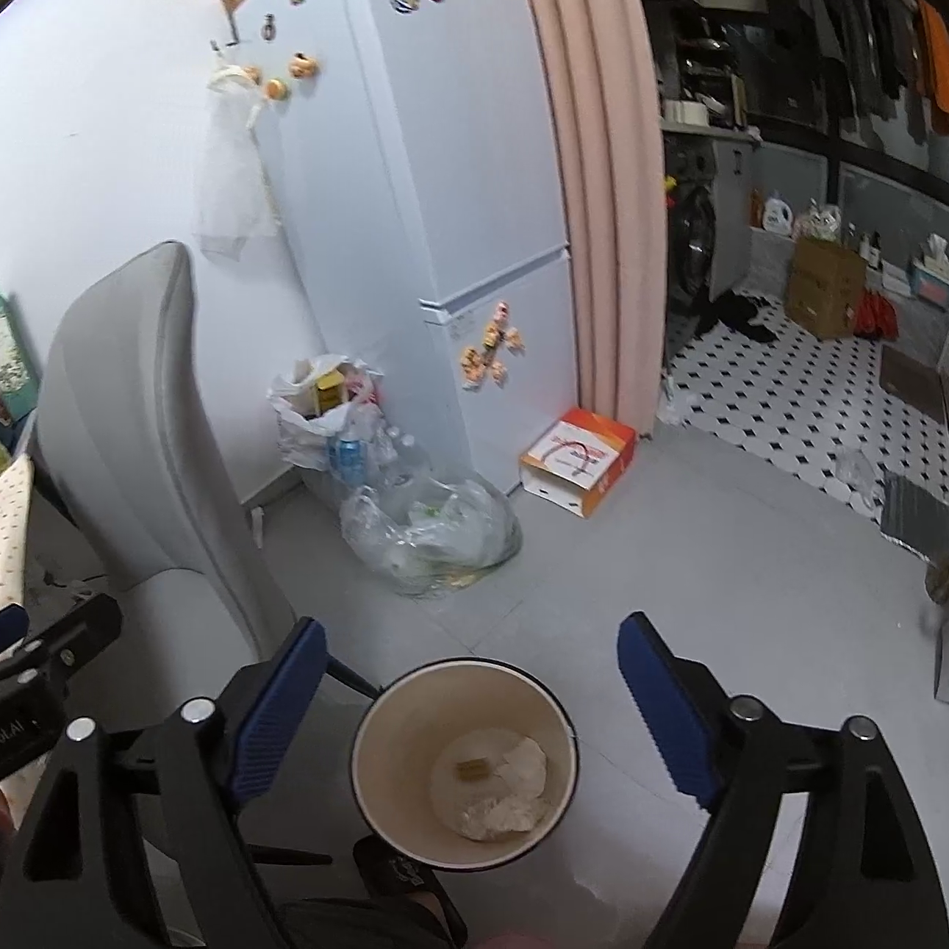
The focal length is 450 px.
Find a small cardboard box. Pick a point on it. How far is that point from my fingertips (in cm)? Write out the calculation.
Where the fingertips would meet: pixel (473, 622), depth ~ 12.9 cm
Small cardboard box: pixel (573, 466), depth ~ 111.5 cm
Ahead = object depth - fingertip depth = 111.5 - 12.9 = 98.6 cm
Right of the fingertips ~ 26.1 cm
Down from the fingertips ~ -11.6 cm
Distance = sqrt(ahead**2 + right**2 + down**2) = sqrt(98.6**2 + 26.1**2 + (-11.6)**2) = 102.7 cm
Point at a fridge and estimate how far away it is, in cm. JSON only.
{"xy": [410, 160], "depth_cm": 57.8}
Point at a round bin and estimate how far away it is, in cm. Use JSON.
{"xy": [442, 701], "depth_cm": 54.0}
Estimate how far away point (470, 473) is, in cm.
89.4
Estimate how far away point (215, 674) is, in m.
0.490
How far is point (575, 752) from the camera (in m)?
0.391
